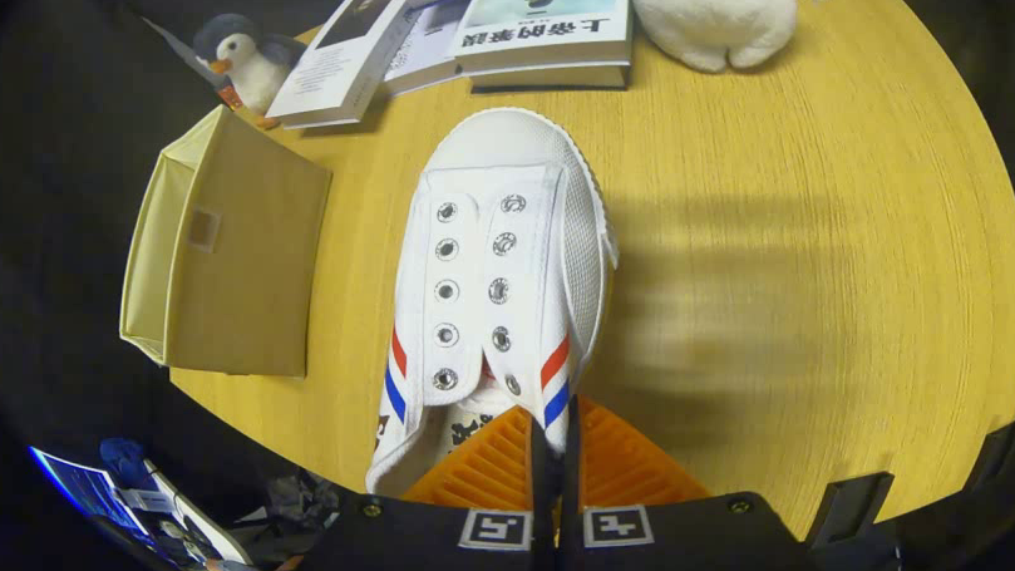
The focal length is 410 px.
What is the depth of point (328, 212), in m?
0.430
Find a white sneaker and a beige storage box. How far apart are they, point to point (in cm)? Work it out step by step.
White sneaker: pixel (499, 272), depth ~ 13.1 cm
Beige storage box: pixel (232, 254), depth ~ 29.5 cm
Gap across the image ~ 28.2 cm
Depth gap = 29.5 - 13.1 = 16.4 cm
Distance = sqrt(gap across the image**2 + depth gap**2) = sqrt(28.2**2 + 16.4**2) = 32.6 cm
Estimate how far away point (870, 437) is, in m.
0.201
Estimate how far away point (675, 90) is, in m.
0.347
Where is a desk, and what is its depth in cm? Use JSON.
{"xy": [808, 272], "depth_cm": 26.1}
